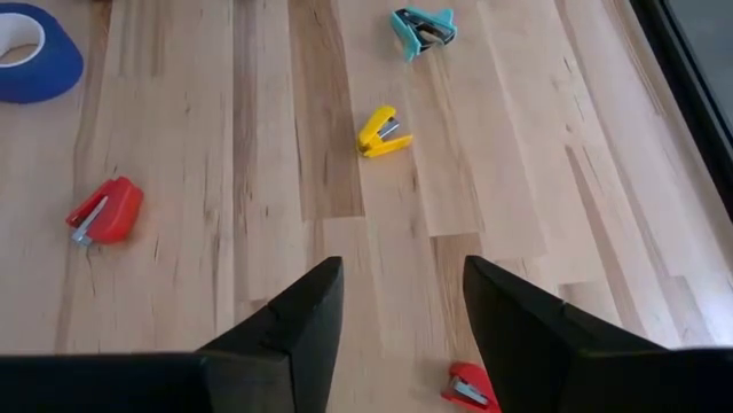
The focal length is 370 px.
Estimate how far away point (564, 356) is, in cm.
6.0
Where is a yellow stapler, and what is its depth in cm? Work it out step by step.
Position in the image: (383, 124)
Endpoints: (370, 118), (390, 152)
Apparent size = sqrt((390 - 370)**2 + (152 - 118)**2) = 39 px
Real size ~ 2.8 cm
Depth = focal length * real size / apparent size = 370 * 2.8 / 39 = 26.6 cm
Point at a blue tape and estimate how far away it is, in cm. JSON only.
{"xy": [41, 76], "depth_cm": 23.7}
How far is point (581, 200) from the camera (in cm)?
29.9
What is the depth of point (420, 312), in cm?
24.6
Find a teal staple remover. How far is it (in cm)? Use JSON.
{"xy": [424, 29], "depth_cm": 31.7}
